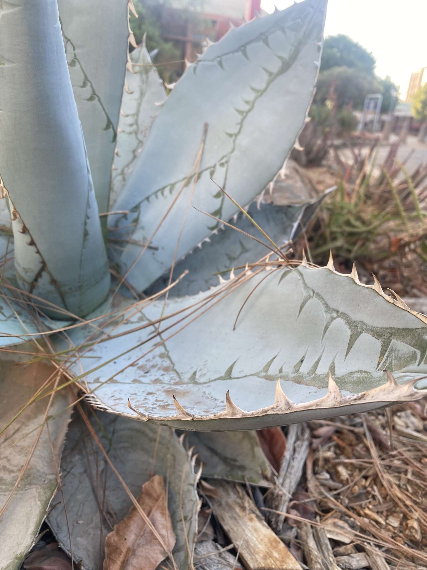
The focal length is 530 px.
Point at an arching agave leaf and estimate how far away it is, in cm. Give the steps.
Pixel: (238, 244)
Edges: (153, 285), (332, 188)
Size in pixels = √((332 − 153)² + (285 − 188)²) = 204 px
Real size ≈ 23.4 cm
Distance from the camera = focal length × real size ÷ size in pixels = 530 × 23.4 ÷ 204 = 60.8 cm
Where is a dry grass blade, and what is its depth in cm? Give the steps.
Pixel: (250, 219)
Edges: (211, 178), (288, 260)
Size in pixels = √((288 − 211)² + (260 − 178)²) = 112 px
Real size ≈ 10.0 cm
Distance from the camera = focal length × real size ÷ size in pixels = 530 × 10.0 ÷ 112 = 47.3 cm
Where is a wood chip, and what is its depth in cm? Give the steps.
Pixel: (288, 473)
Edges: (272, 527), (304, 423)
Size in pixels = √((304 − 272)² + (527 − 423)²) = 109 px
Real size ≈ 10.7 cm
Distance from the camera = focal length × real size ÷ size in pixels = 530 × 10.7 ÷ 109 = 52.0 cm
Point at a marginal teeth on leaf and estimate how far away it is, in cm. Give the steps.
Pixel: (334, 390)
Edges: (329, 373), (337, 403)
Size in pixels = √((337 − 329)² + (403 − 373)²) = 31 px
Real size ≈ 1.9 cm
Distance from the camera = focal length × real size ÷ size in pixels = 530 × 1.9 ÷ 31 = 32.5 cm
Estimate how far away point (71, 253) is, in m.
0.497
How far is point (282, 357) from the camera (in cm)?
41.6
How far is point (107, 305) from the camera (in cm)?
56.9
